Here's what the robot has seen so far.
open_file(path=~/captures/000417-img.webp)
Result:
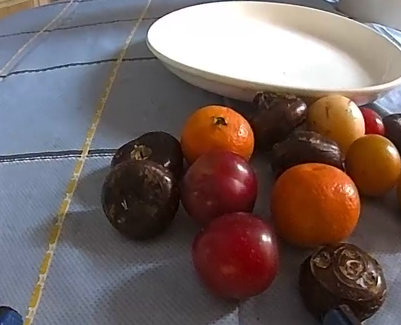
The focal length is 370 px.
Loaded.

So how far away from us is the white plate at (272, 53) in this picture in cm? 37.2 centimeters
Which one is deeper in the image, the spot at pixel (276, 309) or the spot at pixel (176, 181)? The spot at pixel (176, 181)
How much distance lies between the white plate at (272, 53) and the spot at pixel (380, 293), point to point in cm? 28.9 centimeters
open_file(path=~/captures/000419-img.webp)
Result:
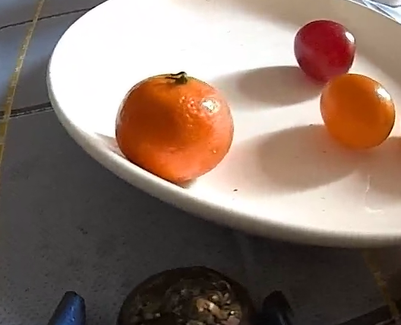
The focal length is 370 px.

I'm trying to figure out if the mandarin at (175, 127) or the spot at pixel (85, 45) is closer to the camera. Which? The mandarin at (175, 127)
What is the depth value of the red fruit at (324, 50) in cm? 19.8 centimeters
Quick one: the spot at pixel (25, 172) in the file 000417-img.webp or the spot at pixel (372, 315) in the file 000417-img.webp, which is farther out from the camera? The spot at pixel (25, 172) in the file 000417-img.webp
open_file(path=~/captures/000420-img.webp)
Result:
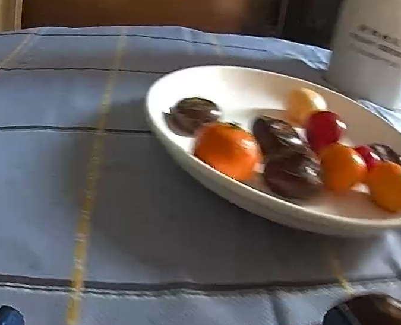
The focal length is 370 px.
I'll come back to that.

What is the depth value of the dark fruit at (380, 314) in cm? 14.6 centimeters
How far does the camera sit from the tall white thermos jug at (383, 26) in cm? 45.6 centimeters
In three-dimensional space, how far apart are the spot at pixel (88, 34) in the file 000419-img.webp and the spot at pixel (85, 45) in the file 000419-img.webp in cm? 1.1 centimeters
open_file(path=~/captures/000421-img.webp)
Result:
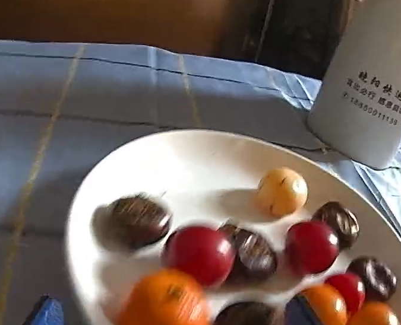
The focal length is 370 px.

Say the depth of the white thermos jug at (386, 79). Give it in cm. 39.4 centimeters
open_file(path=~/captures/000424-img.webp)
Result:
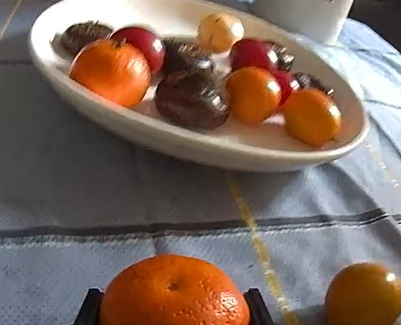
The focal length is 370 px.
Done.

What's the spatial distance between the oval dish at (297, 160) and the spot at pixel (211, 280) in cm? 9.6 centimeters
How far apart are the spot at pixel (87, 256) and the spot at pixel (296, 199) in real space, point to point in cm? 12.7 centimeters
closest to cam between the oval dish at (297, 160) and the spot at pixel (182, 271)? The spot at pixel (182, 271)
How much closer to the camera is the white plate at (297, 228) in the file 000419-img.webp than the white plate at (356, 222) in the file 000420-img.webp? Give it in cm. 9.1 centimeters
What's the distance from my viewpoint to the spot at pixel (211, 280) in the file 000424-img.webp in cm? 10.2 centimeters
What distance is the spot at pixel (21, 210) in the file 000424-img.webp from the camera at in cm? 15.6 centimeters
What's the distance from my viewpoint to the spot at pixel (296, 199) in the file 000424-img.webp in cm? 21.5 centimeters
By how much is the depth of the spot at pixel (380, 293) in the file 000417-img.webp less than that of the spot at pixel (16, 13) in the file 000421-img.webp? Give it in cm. 79.9 centimeters
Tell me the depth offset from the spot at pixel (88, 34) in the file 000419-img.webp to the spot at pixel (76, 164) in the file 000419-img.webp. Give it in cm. -3.1 centimeters
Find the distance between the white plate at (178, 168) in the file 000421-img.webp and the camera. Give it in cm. 29.7 centimeters
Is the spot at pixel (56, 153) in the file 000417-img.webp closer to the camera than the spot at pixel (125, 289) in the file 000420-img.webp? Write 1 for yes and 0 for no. 0
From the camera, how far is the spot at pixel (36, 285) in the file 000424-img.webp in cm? 13.1 centimeters
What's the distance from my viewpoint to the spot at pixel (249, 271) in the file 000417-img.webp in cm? 14.5 centimeters
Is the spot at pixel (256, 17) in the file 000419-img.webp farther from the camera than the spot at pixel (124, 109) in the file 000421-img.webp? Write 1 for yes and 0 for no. 0
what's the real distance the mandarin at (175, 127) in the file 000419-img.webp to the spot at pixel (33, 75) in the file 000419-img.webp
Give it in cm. 16.3 centimeters
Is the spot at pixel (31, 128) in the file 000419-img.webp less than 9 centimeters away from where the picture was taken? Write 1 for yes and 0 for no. 0
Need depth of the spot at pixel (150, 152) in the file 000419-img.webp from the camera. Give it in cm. 12.6 centimeters
